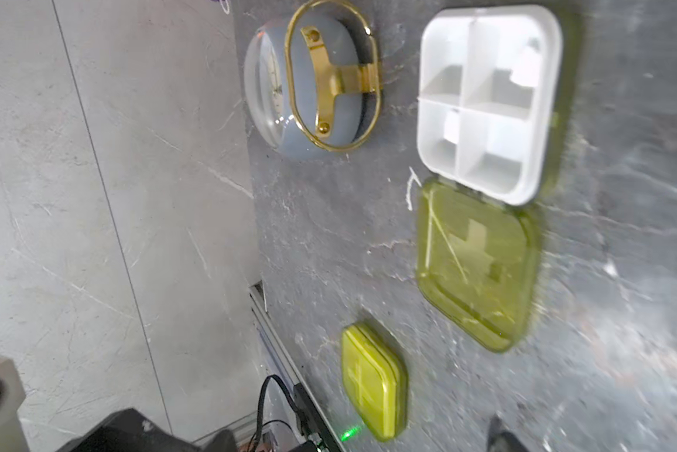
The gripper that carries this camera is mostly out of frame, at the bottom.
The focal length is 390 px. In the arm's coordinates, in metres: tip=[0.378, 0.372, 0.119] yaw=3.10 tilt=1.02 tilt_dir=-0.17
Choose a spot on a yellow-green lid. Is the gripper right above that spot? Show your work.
Yellow-green lid: at (475, 268)
Where the gripper would land: (615, 312)
Error right in the image ≈ -0.060 m
Error up in the image ≈ -0.005 m, ignoring height (the point only appears above the landing spot because of the viewpoint)
Image right, in the arm's axes = (cos(yaw), sin(yaw)) = (cos(3.10), sin(3.10)) = (-0.999, 0.042)
Image up, in the arm's axes = (-sin(yaw), cos(yaw)) = (-0.042, -0.999)
Move = error right × image right + error up × image up = -0.060 × (-0.999, 0.042) + (-0.005) × (-0.042, -0.999) = (0.060, 0.002) m
Goal = tip + move = (0.378, 0.372) + (0.060, 0.002) = (0.438, 0.374) m
Distance to move = √(0.060² + 0.002²) = 0.060 m
Lined up (within 0.02 m)? 0.060 ≥ 0.02, so no
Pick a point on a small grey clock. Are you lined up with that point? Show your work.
Small grey clock: at (314, 78)
Where the gripper would land: (615, 312)
Error right in the image ≈ -0.160 m
Error up in the image ≈ 0.074 m
Image right, in the arm's axes = (cos(yaw), sin(yaw)) = (cos(3.10), sin(3.10)) = (-0.999, 0.042)
Image up, in the arm's axes = (-sin(yaw), cos(yaw)) = (-0.042, -0.999)
Move = error right × image right + error up × image up = -0.160 × (-0.999, 0.042) + 0.074 × (-0.042, -0.999) = (0.157, -0.081) m
Goal = tip + move = (0.378, 0.372) + (0.157, -0.081) = (0.535, 0.291) m
Distance to move = √(0.157² + (-0.081)²) = 0.177 m
Lined up (within 0.02 m)? 0.177 ≥ 0.02, so no
